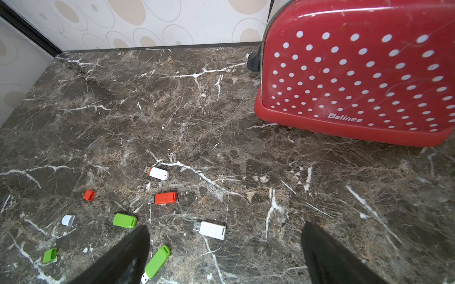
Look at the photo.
[INFO] fingertip distance (the small white cap at (67, 221)): 394 mm.
[INFO] fingertips to the small white usb drive at (211, 230) along approach axis: 105 mm.
[INFO] the small white usb drive at (211, 230) side relative to gripper (left/right): Left.
